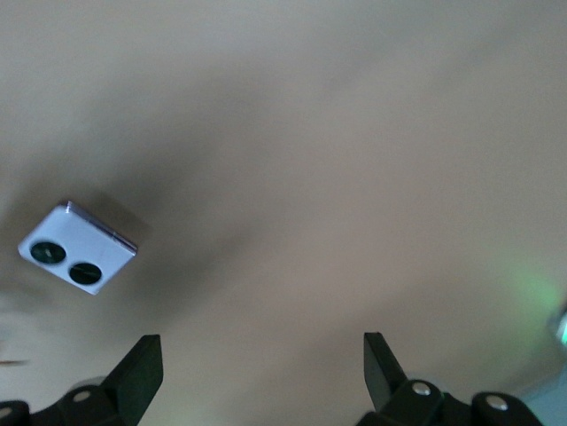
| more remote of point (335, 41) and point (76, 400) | point (335, 41) |
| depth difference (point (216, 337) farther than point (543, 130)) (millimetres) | 90 |
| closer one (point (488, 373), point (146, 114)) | point (146, 114) |
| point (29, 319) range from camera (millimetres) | 393 |
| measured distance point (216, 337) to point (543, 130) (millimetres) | 455 |
